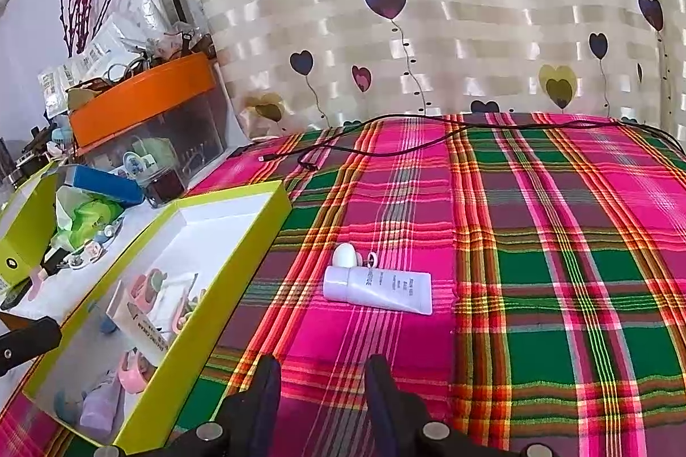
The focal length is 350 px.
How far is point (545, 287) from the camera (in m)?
0.19
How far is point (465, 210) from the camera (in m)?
0.28
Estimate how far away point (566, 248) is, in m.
0.21
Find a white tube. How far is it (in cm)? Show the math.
Position in the image: (360, 286)
Edges: (324, 279), (431, 294)
Span in pixels = √((431 - 324)² + (294 - 279)²) = 108 px
Real span ≈ 6.9 cm
Distance from the camera = focal length × real span / span in pixels = 350 × 6.9 / 108 = 22.4 cm
